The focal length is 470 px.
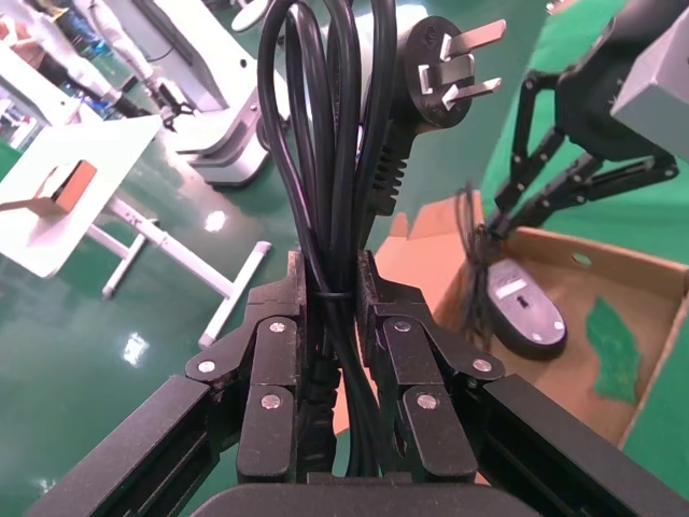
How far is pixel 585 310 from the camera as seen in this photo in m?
0.46

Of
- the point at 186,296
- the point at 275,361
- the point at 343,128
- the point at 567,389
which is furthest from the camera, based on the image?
the point at 186,296

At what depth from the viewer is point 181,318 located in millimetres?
1967

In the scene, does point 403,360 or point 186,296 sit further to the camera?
point 186,296

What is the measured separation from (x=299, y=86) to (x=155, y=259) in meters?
2.34

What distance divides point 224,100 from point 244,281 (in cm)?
96.5

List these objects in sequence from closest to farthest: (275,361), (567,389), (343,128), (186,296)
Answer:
(275,361), (343,128), (567,389), (186,296)

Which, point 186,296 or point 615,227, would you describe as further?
point 186,296

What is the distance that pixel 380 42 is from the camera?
0.451 feet

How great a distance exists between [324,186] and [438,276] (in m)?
0.42

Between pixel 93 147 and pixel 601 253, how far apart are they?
1537 mm

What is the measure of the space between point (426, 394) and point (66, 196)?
4.847 ft

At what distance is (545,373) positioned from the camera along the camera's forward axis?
0.45 m

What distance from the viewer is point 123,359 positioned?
6.574 feet

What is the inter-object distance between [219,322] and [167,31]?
130.5cm

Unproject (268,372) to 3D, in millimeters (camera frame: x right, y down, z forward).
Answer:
(-17, 25, 101)

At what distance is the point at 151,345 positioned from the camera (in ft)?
6.45

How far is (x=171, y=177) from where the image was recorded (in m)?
2.81

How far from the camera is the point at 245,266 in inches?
76.20

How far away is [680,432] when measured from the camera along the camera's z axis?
0.39 m

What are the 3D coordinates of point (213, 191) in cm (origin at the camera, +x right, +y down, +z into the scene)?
(-71.4, -36.6, 249.9)

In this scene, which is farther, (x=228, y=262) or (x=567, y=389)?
(x=228, y=262)

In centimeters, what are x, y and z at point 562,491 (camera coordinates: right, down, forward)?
(4.0, 4.3, 8.9)
